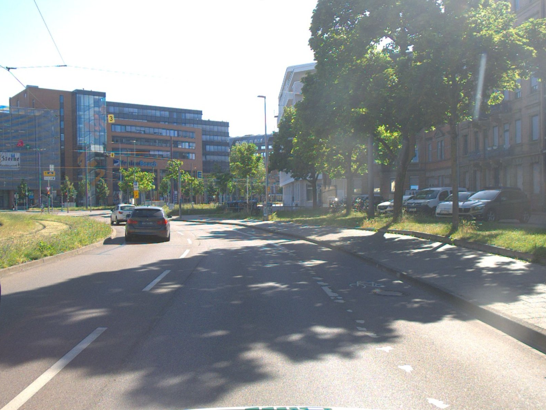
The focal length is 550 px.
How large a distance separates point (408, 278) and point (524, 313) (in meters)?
4.24

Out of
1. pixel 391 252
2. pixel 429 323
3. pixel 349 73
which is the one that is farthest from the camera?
pixel 349 73

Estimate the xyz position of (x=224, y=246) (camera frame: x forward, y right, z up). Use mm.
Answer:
(19570, -1722, -1417)

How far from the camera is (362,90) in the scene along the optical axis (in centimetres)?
1799

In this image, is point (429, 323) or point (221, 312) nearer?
point (429, 323)

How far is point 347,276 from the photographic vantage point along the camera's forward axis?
11592mm

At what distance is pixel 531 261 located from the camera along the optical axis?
458 inches

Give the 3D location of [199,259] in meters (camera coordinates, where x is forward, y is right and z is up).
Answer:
(14.91, -2.00, -1.40)

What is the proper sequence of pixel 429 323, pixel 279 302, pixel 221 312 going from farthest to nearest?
pixel 279 302, pixel 221 312, pixel 429 323

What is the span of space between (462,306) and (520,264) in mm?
3524

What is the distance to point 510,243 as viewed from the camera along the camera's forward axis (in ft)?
43.8

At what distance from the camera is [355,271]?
12.6 meters

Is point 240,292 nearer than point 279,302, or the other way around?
point 279,302

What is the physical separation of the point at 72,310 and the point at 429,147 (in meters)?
64.2

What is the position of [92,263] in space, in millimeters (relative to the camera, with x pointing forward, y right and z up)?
(13538, -4473, -1380)

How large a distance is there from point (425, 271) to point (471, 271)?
90cm

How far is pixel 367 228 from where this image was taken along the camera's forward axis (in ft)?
81.5

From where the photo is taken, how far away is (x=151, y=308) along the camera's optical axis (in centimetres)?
784

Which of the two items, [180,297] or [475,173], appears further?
[475,173]

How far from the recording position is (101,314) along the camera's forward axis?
735cm

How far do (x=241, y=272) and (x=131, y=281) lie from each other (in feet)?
8.38

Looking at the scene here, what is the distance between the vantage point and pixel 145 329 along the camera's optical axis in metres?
6.65

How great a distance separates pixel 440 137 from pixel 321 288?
187 feet
